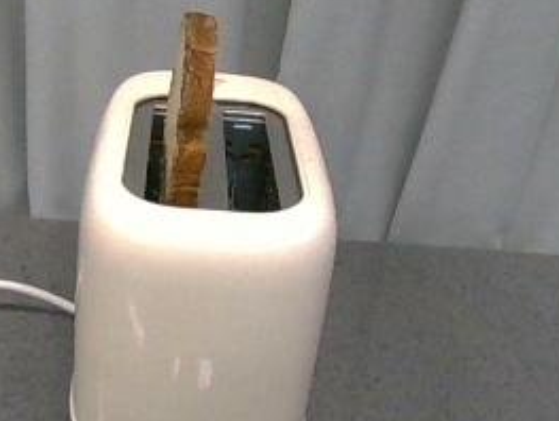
Estimate how far from the lens the spot at <217, 343> is. A rough figure will do.
approximately 42 cm
Would you say the spot at <58, 160> or the spot at <239, 375> is farther from the camera?
the spot at <58, 160>
Give me the depth of the spot at <58, 254>. A rough figure will do.
approximately 67 cm
